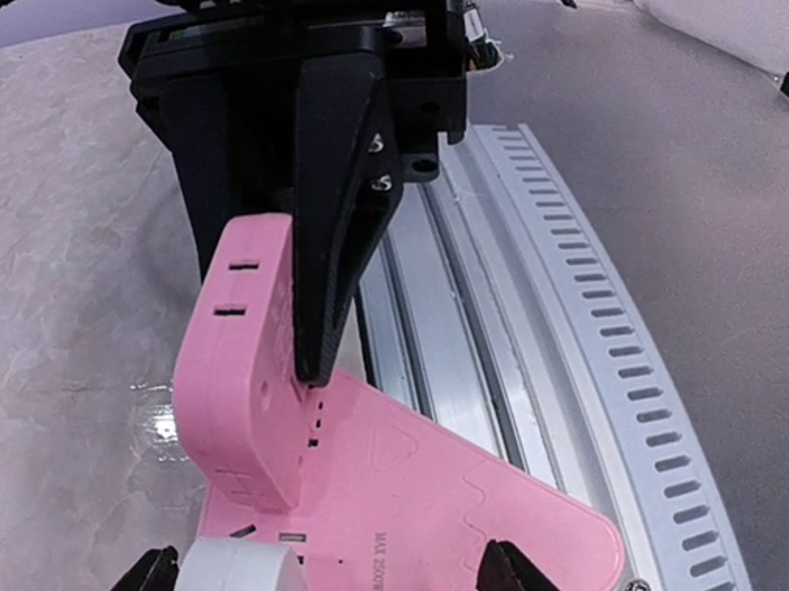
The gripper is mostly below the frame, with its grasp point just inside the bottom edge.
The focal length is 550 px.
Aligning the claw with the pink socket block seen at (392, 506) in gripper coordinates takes 1.7 cm right and 2.0 cm down.
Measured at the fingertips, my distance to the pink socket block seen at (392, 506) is 4.5 cm.
